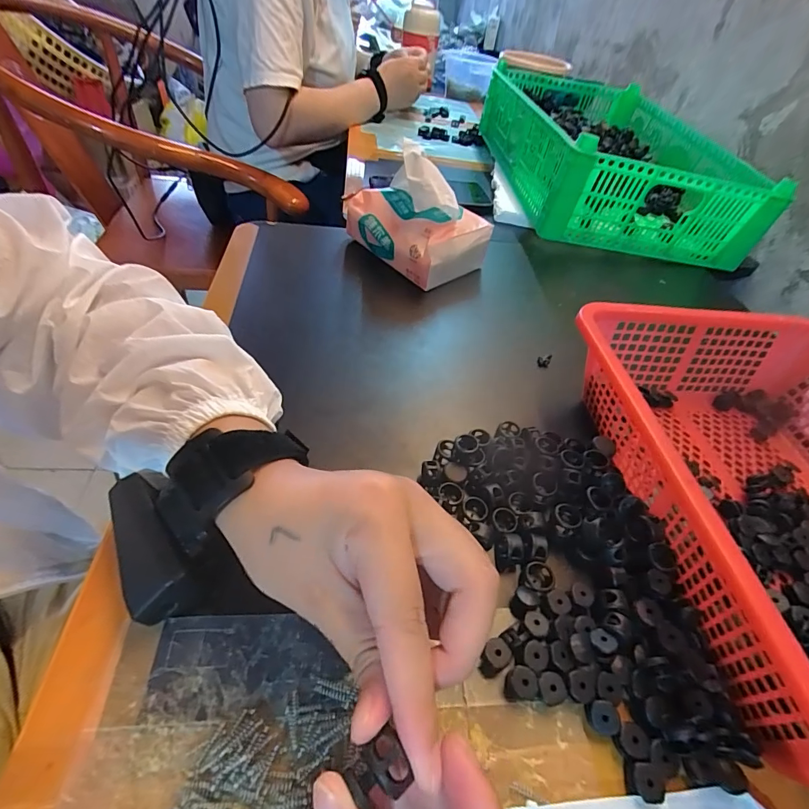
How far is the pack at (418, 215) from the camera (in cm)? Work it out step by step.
Edge pixels: (363, 188), (452, 281)
Real size ≈ 13.8 cm
Size in the image = √((452 - 363)² + (281 - 188)²) = 129 px
Focal length ≈ 420 px
Distance = focal length · real size / size in the image = 420 · 13.8 / 129 = 44.9 cm
